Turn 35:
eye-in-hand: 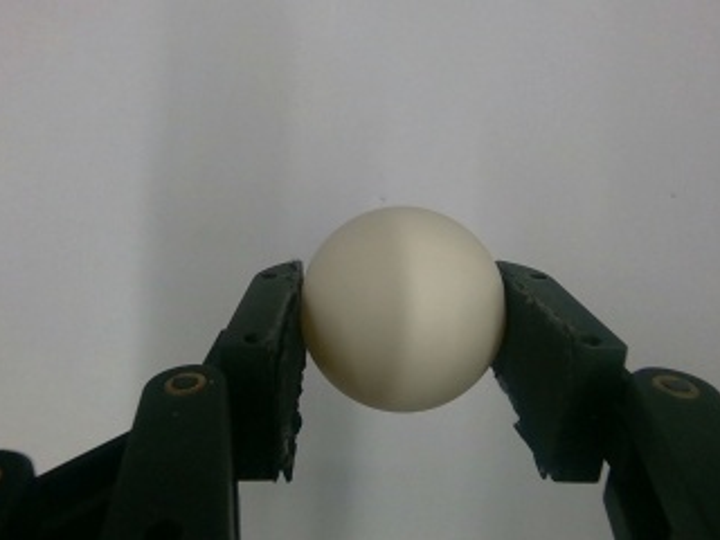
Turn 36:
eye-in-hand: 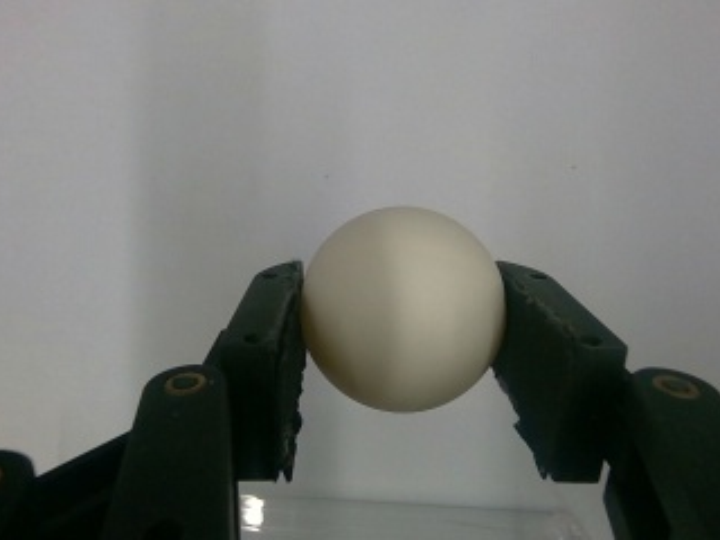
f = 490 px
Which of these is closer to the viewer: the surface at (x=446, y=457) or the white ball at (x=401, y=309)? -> the white ball at (x=401, y=309)
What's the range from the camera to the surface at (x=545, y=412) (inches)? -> around 2.6 in
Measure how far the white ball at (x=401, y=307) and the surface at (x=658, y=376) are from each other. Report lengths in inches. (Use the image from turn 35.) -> around 1.4 in
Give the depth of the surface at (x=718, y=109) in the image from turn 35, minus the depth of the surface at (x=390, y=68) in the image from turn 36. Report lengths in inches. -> -1.9 in
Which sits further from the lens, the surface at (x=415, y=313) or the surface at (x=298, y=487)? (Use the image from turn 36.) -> the surface at (x=298, y=487)
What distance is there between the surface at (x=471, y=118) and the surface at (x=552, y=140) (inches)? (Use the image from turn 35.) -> around 1.5 in
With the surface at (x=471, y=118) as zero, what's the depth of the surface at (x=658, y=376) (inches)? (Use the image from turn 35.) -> around -6.6 in
